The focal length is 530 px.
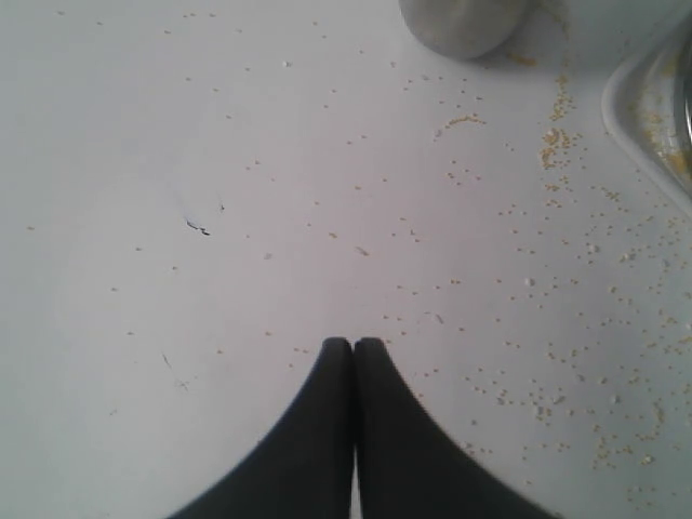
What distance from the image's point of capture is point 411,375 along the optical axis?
280 mm

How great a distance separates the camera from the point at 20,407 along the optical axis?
0.266 metres

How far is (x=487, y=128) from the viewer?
0.305 meters

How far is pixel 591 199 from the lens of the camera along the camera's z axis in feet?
0.989

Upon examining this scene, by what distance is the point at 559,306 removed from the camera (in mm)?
290

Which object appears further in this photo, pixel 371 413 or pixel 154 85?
pixel 154 85

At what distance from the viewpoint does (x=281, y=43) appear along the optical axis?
307mm

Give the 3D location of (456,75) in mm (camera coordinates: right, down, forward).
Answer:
(65, -93, 310)

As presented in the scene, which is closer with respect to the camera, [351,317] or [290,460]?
[290,460]

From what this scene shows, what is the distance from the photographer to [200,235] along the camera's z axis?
286 millimetres

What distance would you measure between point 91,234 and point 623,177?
0.965ft

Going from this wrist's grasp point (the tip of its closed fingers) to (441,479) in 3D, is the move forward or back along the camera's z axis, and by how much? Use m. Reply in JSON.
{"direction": "back", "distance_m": 0.053}

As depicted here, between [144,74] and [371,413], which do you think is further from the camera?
[144,74]

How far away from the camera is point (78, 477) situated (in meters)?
0.263

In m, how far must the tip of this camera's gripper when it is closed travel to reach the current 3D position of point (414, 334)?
0.169

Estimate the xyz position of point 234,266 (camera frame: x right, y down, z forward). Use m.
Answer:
(-0.059, 0.017, 0.284)

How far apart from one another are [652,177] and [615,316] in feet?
0.270

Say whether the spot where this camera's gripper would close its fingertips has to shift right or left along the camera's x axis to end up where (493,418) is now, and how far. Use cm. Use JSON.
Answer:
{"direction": "right", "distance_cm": 7.6}

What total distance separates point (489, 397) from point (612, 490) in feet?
0.255

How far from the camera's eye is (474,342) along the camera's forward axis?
0.934 feet

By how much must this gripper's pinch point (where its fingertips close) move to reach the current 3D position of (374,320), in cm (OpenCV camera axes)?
(1.4, 1.4, 16.4)

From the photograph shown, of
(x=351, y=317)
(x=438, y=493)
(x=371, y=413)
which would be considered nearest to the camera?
(x=438, y=493)

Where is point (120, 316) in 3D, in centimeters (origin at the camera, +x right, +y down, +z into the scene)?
(-11.5, 4.2, 27.6)

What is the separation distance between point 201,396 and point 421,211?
0.496 feet

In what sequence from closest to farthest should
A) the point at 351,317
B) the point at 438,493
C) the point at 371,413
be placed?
the point at 438,493 < the point at 371,413 < the point at 351,317

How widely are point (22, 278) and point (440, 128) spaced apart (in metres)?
0.237

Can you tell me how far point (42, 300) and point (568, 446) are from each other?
0.281m
